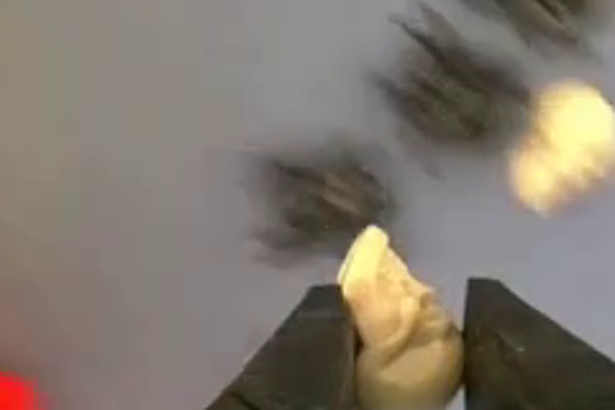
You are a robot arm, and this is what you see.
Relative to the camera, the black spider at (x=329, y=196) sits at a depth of 7 inches.
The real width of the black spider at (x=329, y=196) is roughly 1 inch.
